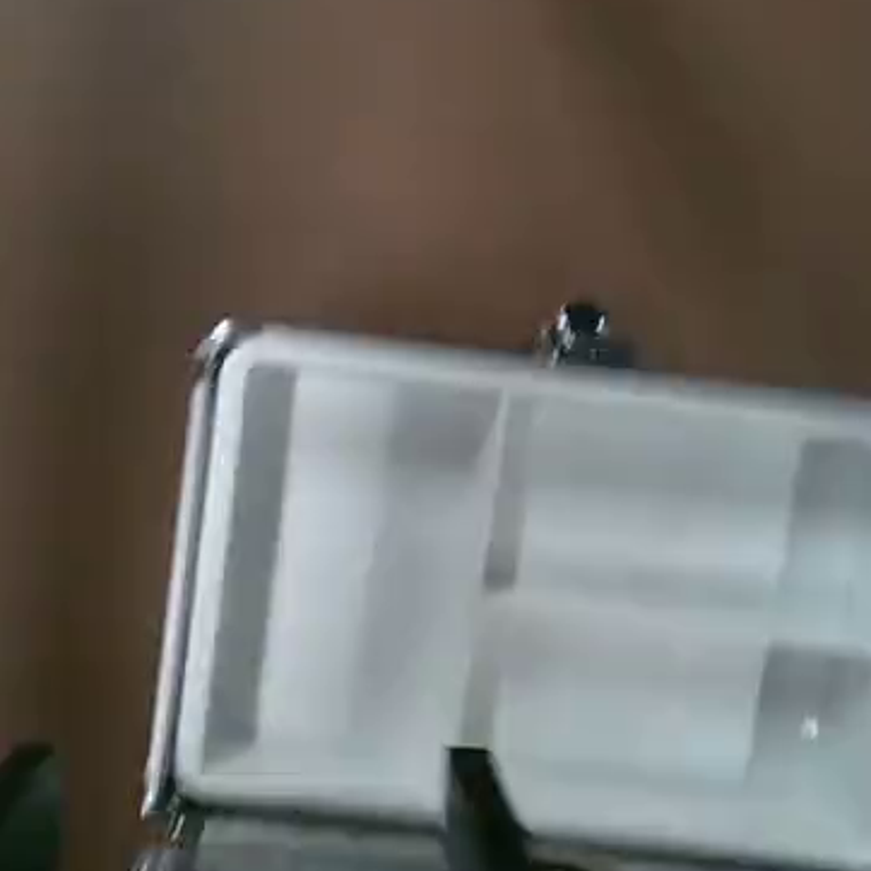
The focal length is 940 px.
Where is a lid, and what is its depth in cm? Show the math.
Position in the image: (662, 590)
Edges: (536, 830), (590, 371)
Size in the image = √((590 − 536)² + (830 − 371)²) = 462 px
True size ≈ 13.7 cm
Depth = focal length × true size ÷ size in the image = 940 × 13.7 ÷ 462 = 27.9 cm
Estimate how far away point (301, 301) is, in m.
0.412
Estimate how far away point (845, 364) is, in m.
0.418
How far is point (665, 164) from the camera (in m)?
0.413
